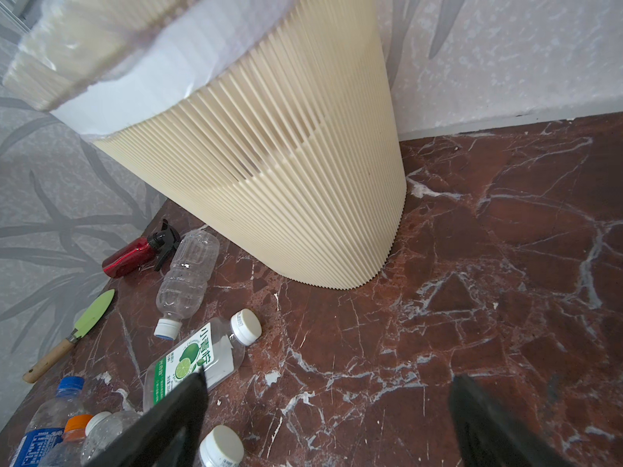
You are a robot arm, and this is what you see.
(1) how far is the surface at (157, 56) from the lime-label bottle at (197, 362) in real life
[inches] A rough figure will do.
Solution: It's about 12 in.
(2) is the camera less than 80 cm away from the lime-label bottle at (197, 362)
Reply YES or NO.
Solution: YES
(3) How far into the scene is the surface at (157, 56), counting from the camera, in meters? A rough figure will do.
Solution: Somewhere near 0.12 m.
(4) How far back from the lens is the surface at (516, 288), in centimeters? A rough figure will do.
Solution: Close to 24 cm.
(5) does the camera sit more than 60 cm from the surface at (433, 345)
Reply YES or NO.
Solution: NO
